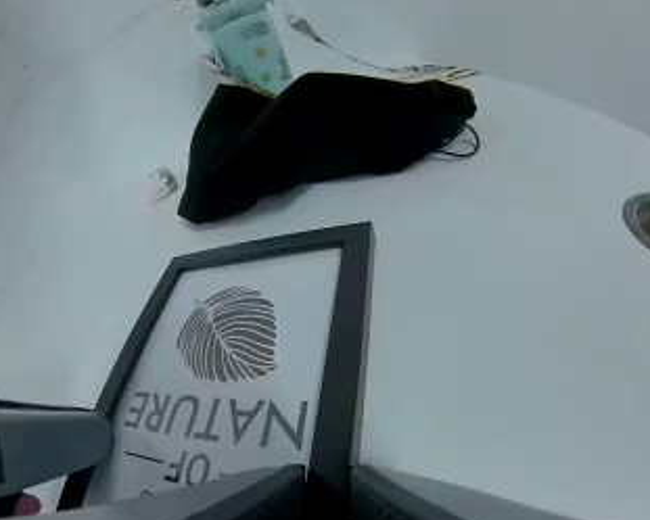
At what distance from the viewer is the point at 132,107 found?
42.0 centimetres

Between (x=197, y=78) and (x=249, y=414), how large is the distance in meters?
0.483

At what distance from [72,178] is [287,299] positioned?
509 millimetres

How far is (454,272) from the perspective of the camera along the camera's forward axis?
16.3 centimetres

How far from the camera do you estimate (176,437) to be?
0.125 meters

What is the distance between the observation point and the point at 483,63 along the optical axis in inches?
17.92

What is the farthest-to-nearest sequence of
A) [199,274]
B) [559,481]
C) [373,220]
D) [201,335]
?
[373,220] > [199,274] > [201,335] > [559,481]

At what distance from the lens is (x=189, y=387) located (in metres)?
0.139

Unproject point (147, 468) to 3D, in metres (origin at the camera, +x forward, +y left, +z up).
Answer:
(0.117, 0.086, -0.096)

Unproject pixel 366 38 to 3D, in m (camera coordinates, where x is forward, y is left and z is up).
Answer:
(0.463, -0.065, 0.355)

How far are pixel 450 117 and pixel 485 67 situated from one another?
1.092 ft

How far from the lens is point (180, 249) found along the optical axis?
10.47 inches

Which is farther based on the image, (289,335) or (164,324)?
(164,324)

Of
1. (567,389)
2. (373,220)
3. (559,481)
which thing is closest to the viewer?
(559,481)

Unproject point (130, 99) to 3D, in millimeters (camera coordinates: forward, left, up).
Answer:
(412, 283, 247)

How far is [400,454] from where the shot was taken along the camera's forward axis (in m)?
0.106

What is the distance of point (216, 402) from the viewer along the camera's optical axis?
5.19 inches

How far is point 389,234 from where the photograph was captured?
19.9 cm

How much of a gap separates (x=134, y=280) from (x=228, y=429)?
19.1cm

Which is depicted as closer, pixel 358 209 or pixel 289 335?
pixel 289 335

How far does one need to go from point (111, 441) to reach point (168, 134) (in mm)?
462

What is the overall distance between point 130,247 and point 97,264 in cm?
4.9

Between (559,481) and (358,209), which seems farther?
(358,209)
